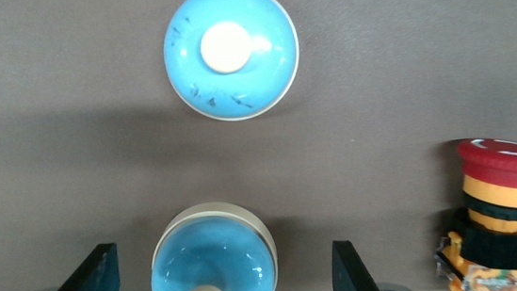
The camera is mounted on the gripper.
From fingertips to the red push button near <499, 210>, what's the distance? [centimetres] 12.2
